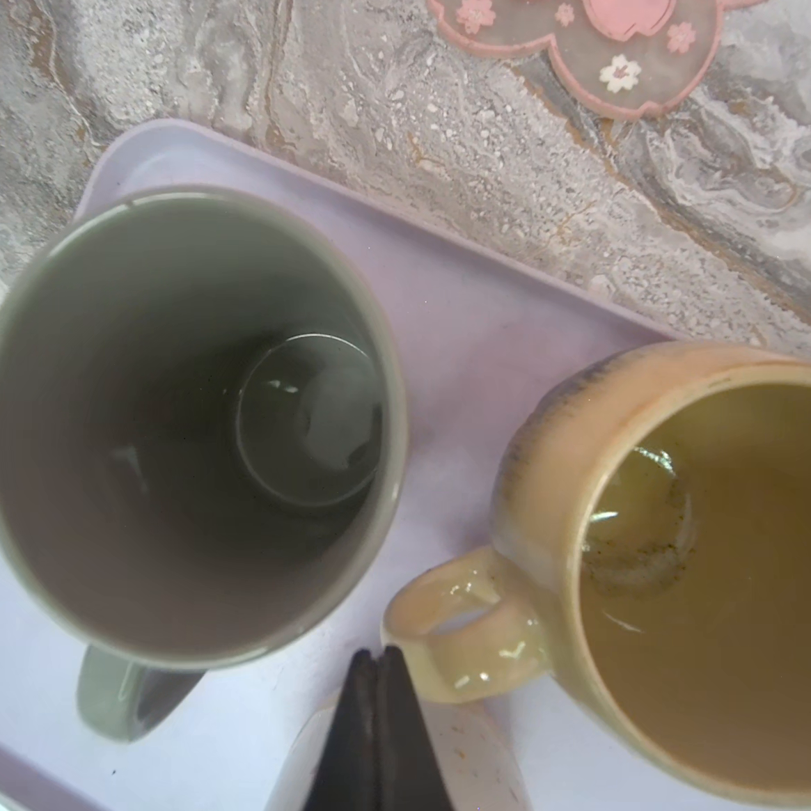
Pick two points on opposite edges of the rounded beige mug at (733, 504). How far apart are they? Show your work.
True size ≈ 8.3 cm
Edges: (650, 761), (782, 356)
Apparent size = √((782 - 650)² + (761 - 356)²) = 426 px
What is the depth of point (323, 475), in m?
0.192
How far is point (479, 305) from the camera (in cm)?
19.1
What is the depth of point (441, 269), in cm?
19.3
